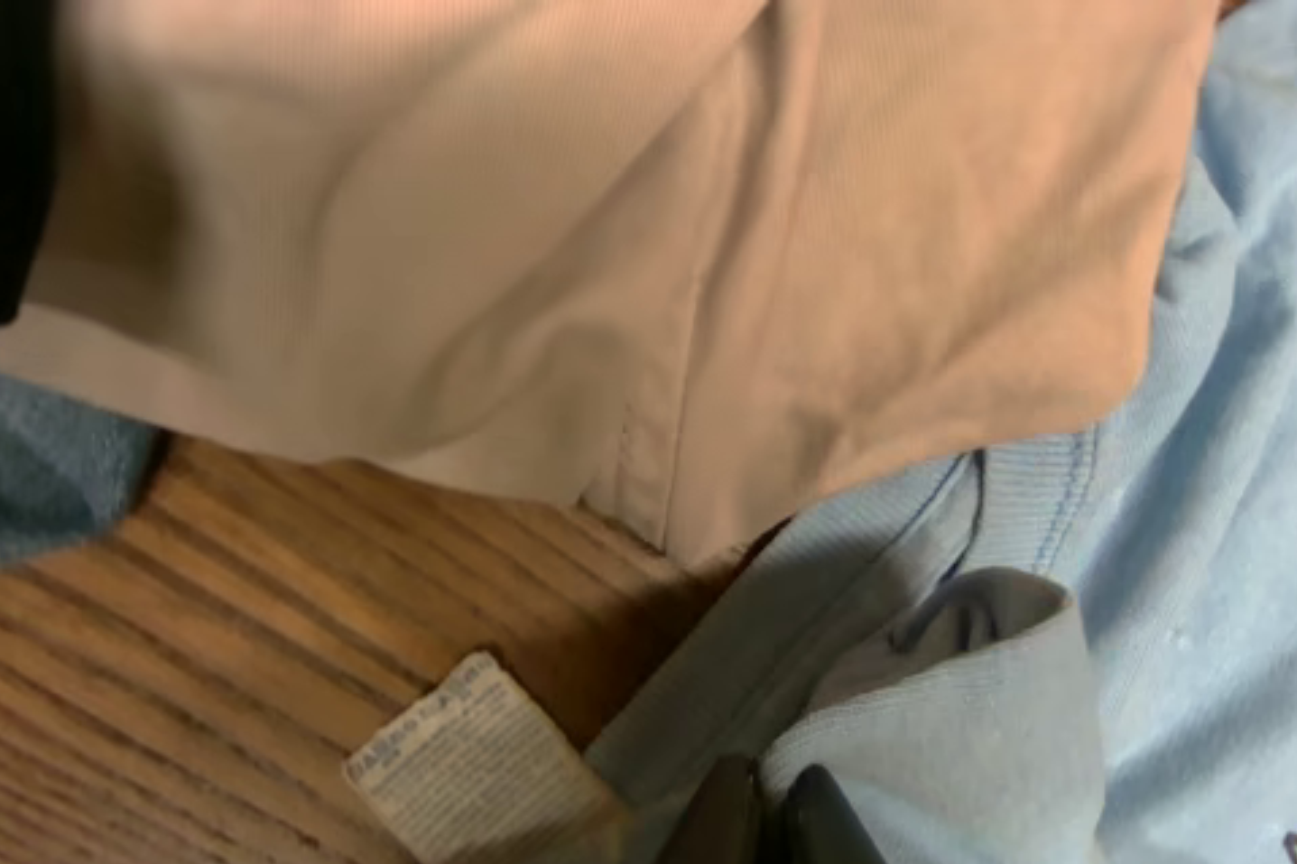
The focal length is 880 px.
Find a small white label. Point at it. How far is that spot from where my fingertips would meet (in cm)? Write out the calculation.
Where the fingertips would meet: pixel (770, 800), depth ≈ 9.5 cm
Small white label: pixel (464, 767), depth ≈ 13.2 cm
Ahead = object depth − fingertip depth = 13.2 − 9.5 = 3.7 cm
Right of the fingertips ≈ -4.6 cm
Down from the fingertips ≈ 0.8 cm
Distance = √(ahead² + right² + down²) = √(3.7² + (-4.6)² + 0.8²) = 6.0 cm
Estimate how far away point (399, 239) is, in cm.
8.0
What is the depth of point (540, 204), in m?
0.084
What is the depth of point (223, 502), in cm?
12.5
